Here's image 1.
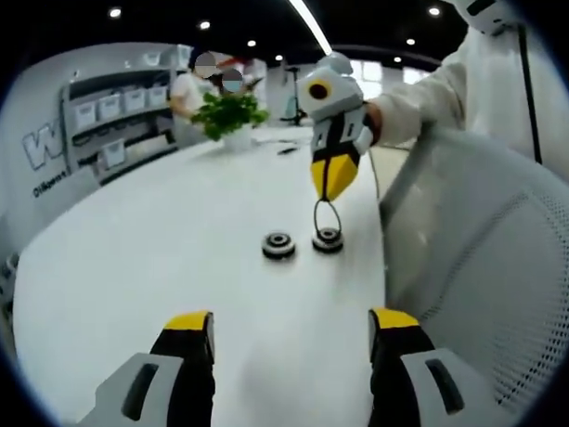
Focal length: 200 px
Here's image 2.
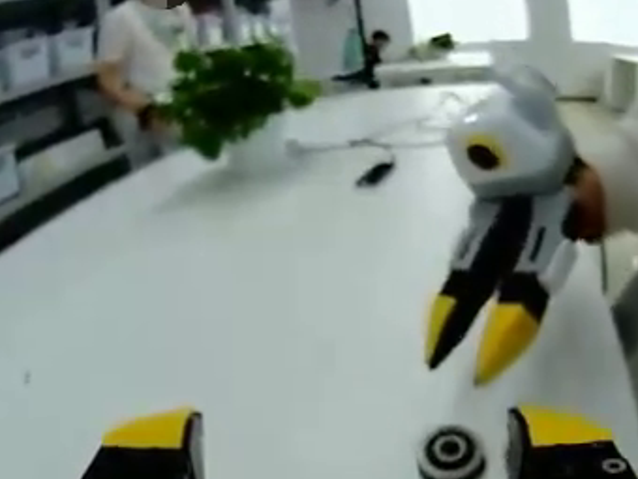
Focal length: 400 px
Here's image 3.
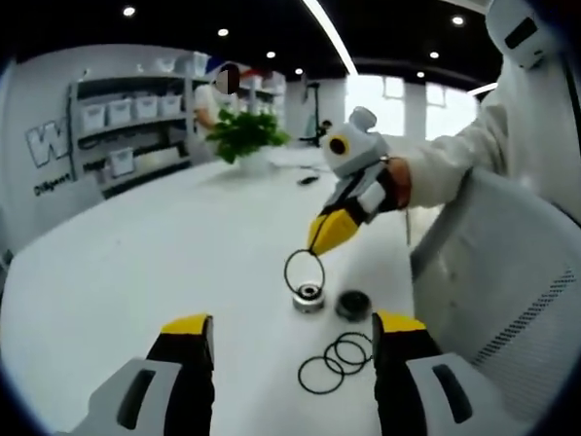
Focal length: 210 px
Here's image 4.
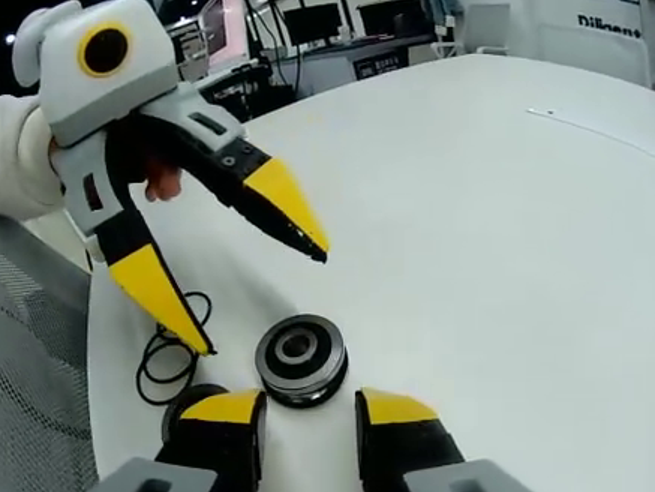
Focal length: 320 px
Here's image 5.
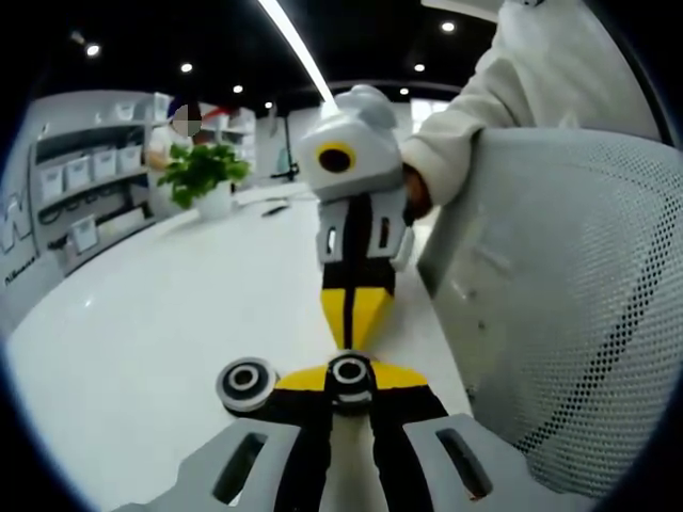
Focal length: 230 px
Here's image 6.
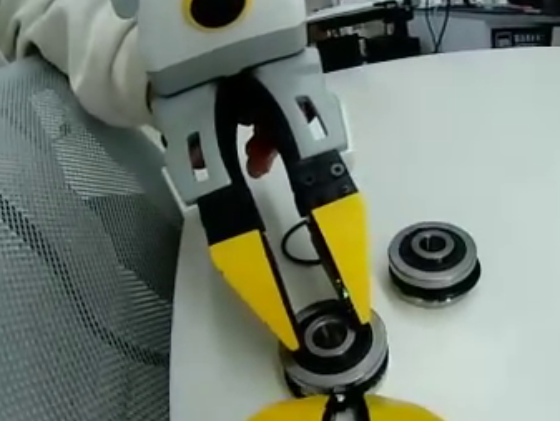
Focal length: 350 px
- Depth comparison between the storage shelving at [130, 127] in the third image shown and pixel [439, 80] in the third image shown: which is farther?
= pixel [439, 80] in the third image shown
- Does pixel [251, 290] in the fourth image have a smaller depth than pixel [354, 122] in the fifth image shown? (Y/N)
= N
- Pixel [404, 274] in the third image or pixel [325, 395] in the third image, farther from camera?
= pixel [404, 274] in the third image
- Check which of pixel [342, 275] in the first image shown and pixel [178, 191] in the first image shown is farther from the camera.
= pixel [178, 191] in the first image shown
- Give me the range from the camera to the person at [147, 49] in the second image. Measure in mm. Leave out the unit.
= 1326
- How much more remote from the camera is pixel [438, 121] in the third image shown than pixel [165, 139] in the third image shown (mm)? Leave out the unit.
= 1333
